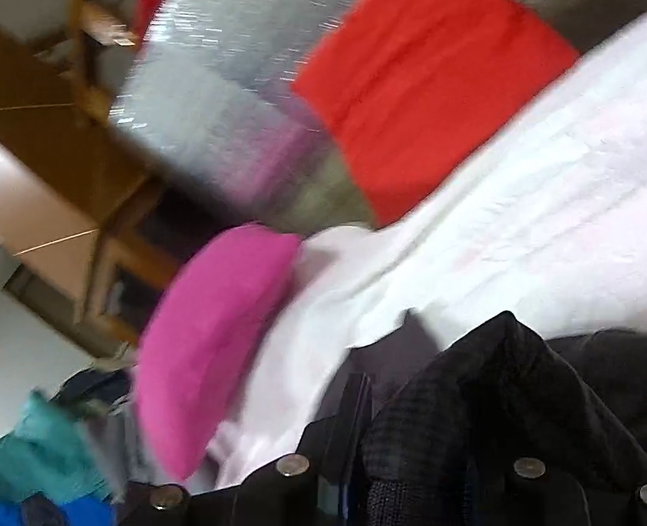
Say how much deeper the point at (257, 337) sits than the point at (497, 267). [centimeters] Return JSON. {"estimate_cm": 22.2}
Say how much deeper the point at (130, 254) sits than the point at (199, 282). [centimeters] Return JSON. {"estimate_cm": 31.4}
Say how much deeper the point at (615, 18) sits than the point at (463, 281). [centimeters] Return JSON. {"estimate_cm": 15.8}
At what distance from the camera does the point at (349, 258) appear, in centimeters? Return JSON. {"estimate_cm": 56.5}
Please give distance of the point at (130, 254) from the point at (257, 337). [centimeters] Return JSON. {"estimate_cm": 52.6}
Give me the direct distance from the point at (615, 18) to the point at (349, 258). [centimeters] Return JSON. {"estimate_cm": 63.7}
